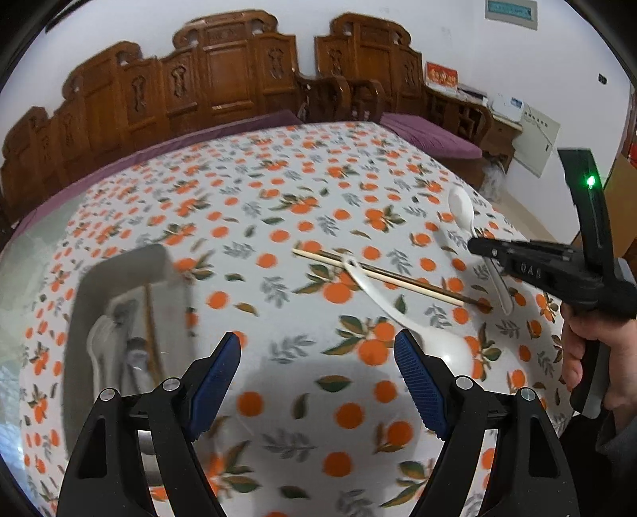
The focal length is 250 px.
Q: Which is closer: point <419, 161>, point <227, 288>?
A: point <227, 288>
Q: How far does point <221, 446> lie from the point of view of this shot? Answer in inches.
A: 5.5
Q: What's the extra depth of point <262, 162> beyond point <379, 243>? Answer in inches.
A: 5.4
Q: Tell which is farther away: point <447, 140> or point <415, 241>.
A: point <447, 140>
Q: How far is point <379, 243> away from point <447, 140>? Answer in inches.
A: 36.5
